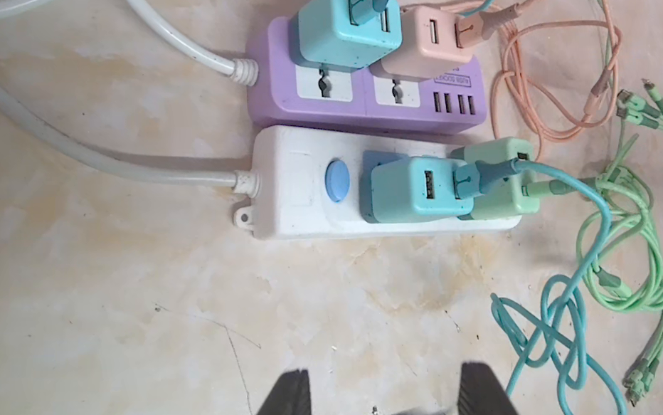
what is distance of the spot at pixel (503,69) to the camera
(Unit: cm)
37.4
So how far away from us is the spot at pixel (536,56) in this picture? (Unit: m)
0.400
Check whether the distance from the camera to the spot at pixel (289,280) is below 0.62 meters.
yes
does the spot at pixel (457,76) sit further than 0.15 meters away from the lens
yes
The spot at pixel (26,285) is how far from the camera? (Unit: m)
0.210
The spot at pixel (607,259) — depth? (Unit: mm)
418
